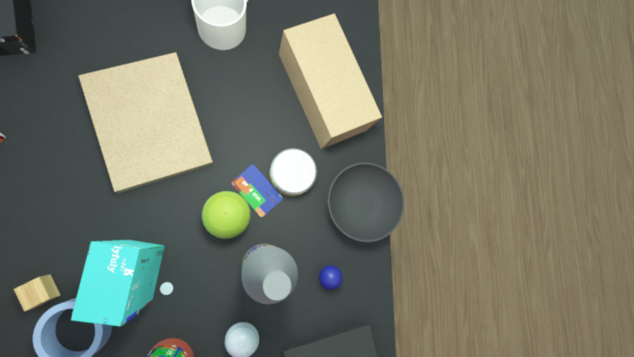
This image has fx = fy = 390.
Q1. How far away does the ball near <330, 277> sit from the point where this was shot? In millimeters, please. Roughly is fine. Don't use digits.
A1. six hundred eighty-nine millimetres

Q2. The bottle near <274, 279> and the spot at <446, 346>: which of them is farther from the lens?
A2. the spot at <446, 346>

Q3. How far off is the spot at <279, 294> from whoever took this picture? In millimeters, please. Roughly is fine. Don't use digits.
A3. four hundred eighteen millimetres

Q4. Where along the depth axis is the coin near <166, 288>, counting from the camera? In millimeters, please. Roughly is fine. Don't use digits.
A4. six hundred seventy-four millimetres

Q5. How far would I have to move to get from the spot at <279, 294> to the ball near <330, 277> in a straight line? In millimeters, please. Roughly is fine. Don't use digits.
A5. two hundred eighty-three millimetres

Q6. distance from camera to the spot at <194, 255>? In millimeters, please. Roughly is fine. Don't use digits.
A6. six hundred ninety-two millimetres

Q7. Which lies at a shorter distance from the camera: the spot at <117, 37> or the spot at <417, 49>?
A7. the spot at <117, 37>

